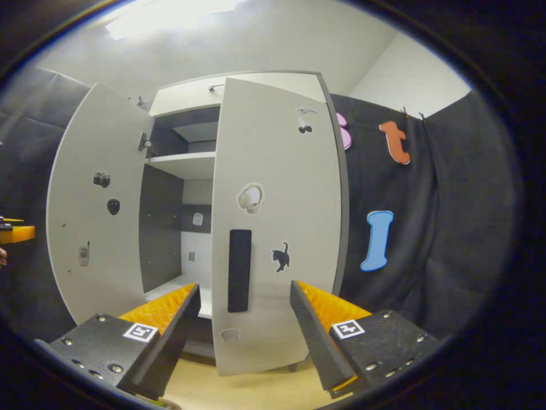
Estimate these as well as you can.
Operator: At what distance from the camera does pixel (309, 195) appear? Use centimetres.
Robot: 31.8 centimetres
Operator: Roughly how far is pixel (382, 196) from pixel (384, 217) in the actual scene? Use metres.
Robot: 0.112 metres
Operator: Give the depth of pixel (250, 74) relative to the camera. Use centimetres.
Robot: 42.4 centimetres
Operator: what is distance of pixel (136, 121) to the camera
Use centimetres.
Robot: 32.0 centimetres
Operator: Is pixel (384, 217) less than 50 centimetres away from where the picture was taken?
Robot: no
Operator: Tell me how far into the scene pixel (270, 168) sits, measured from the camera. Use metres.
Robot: 0.280 metres
